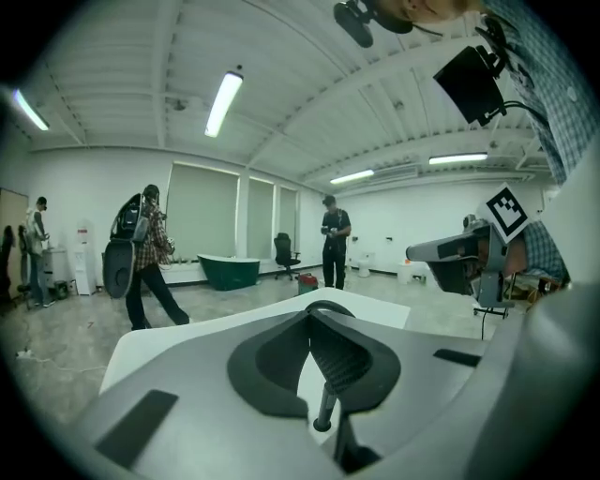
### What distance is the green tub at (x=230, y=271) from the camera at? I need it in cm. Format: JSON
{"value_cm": 235}

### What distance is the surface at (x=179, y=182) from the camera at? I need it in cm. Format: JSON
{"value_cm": 221}

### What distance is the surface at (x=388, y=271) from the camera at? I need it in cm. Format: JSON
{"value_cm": 367}

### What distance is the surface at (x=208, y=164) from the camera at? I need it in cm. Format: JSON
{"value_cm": 251}

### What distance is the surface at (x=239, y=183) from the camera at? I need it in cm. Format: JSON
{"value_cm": 303}

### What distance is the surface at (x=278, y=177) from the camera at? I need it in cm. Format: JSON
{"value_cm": 369}

